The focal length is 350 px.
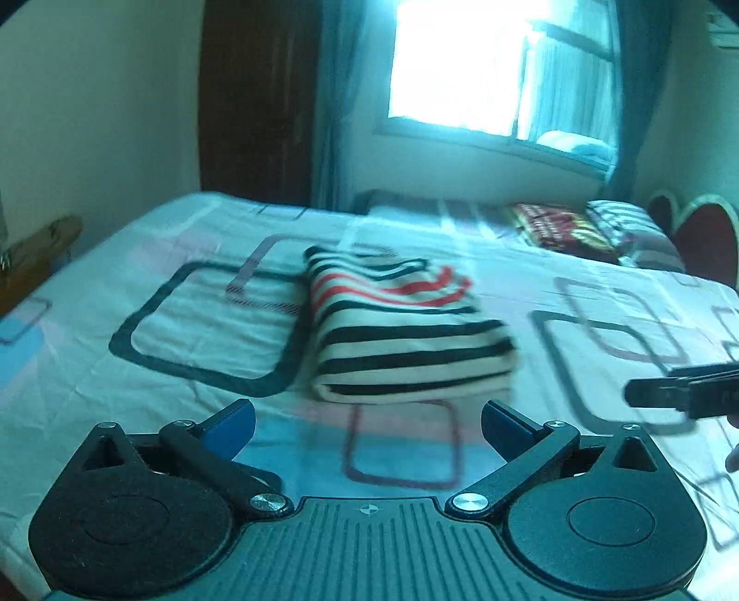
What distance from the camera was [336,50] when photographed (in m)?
1.458

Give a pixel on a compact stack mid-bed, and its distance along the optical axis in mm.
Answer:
(138, 370), 342 mm

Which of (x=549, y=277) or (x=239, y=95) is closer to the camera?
(x=549, y=277)

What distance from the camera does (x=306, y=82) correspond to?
168.3cm

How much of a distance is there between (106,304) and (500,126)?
226.0cm

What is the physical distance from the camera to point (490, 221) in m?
1.818

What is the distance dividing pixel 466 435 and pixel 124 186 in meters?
2.051

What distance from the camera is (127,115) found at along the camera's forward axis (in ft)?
4.236

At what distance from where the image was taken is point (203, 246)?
0.591 metres

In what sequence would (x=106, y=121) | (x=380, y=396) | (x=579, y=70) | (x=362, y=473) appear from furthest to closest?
1. (x=579, y=70)
2. (x=106, y=121)
3. (x=380, y=396)
4. (x=362, y=473)

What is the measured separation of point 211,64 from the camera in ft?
5.253

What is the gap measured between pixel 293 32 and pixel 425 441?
88.21 inches

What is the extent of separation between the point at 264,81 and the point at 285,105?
227 mm

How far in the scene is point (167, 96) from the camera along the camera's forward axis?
152.7cm

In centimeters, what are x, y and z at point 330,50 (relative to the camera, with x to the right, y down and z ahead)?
(-23.6, -149.8, 146.3)

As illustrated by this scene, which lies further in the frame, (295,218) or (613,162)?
(613,162)

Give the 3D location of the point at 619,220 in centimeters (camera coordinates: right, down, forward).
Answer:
(137.4, -57.6, 152.0)

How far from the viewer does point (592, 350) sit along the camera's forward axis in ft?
1.496
